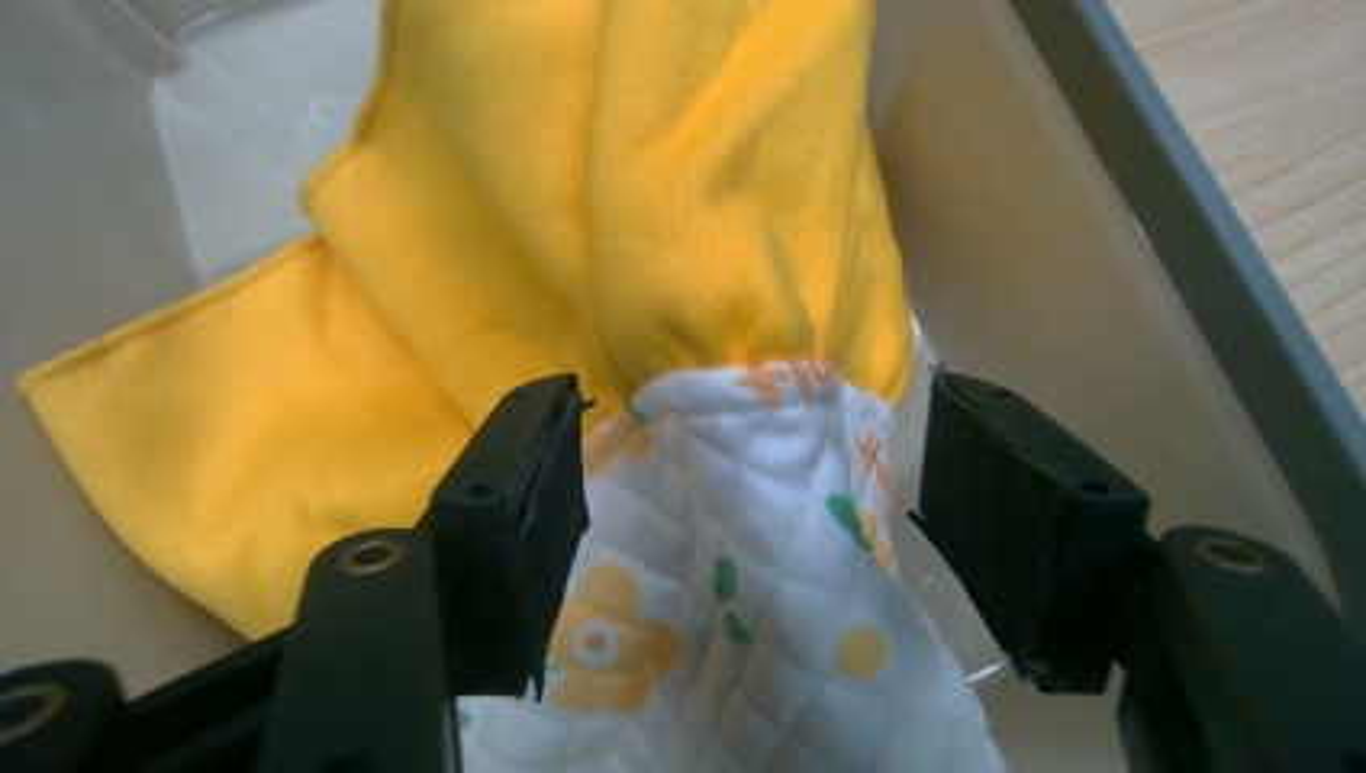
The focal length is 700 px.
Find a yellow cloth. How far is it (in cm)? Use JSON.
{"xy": [594, 204], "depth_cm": 9.9}
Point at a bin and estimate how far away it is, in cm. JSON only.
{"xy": [1096, 297], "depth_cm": 12.4}
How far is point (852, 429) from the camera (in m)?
0.126
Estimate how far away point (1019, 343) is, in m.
0.149
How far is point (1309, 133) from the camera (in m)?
0.208
